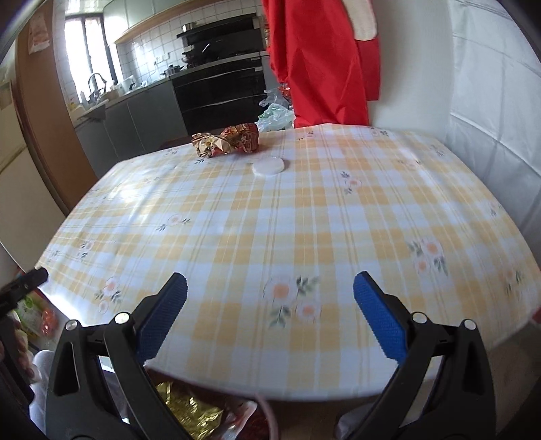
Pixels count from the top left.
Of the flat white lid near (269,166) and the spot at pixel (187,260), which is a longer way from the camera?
the flat white lid near (269,166)
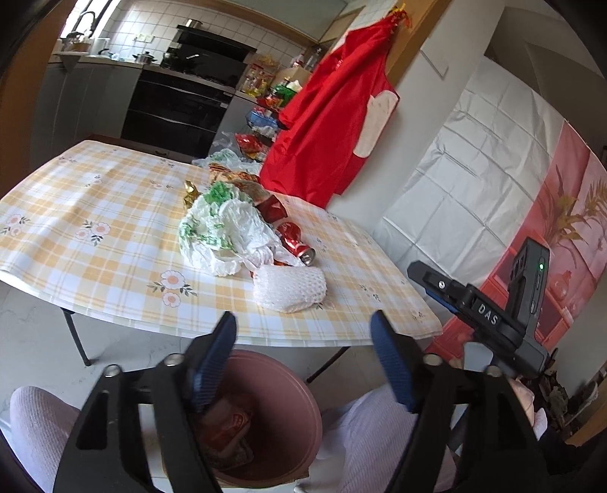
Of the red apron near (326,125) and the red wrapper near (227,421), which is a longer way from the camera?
the red apron
